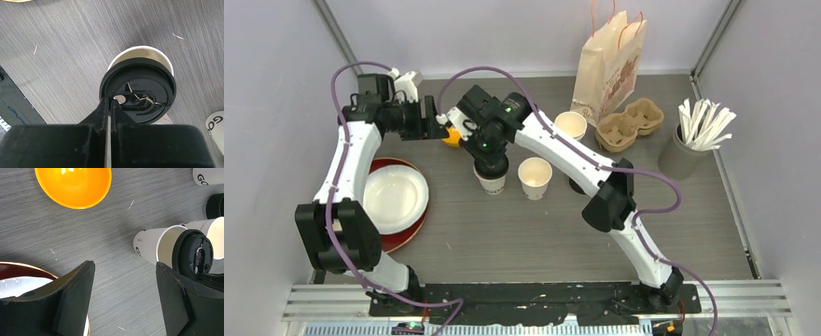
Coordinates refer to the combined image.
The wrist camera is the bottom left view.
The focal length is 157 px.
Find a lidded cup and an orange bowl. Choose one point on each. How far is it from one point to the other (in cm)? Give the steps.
Lidded cup: pixel (150, 245), depth: about 27.8 cm
Orange bowl: pixel (72, 176), depth: about 27.1 cm
Gap across the image: about 18.2 cm
Depth gap = 27.8 - 27.1 = 0.7 cm
Total distance = sqrt(gap across the image^2 + depth gap^2) = sqrt(18.2^2 + 0.7^2) = 18.2 cm
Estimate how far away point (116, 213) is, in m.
0.333
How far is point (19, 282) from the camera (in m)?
0.235
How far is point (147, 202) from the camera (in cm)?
36.1
